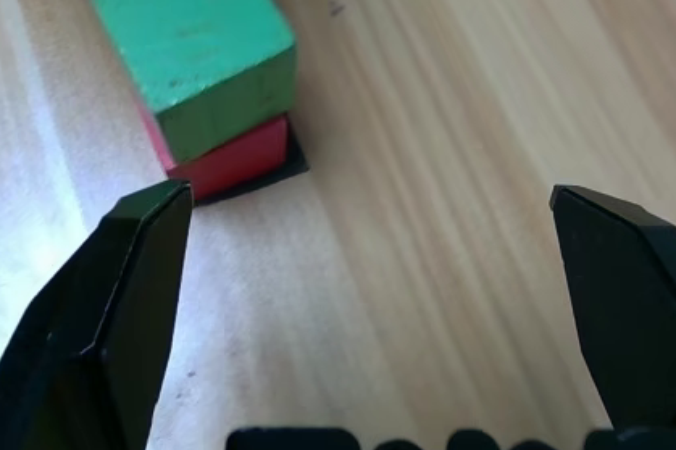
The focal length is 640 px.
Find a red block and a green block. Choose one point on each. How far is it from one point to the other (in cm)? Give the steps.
Red block: at (254, 154), depth ≈ 20.8 cm
Green block: at (204, 41), depth ≈ 15.8 cm
Offset across the image ≈ 2.8 cm
Depth offset = 20.8 − 15.8 = 5.0 cm
Total distance = √(offset across the image² + depth offset²) = √(2.8² + 5.0²) = 5.7 cm
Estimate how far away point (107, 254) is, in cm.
9.5
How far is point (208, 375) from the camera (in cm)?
20.5
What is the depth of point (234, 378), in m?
0.205
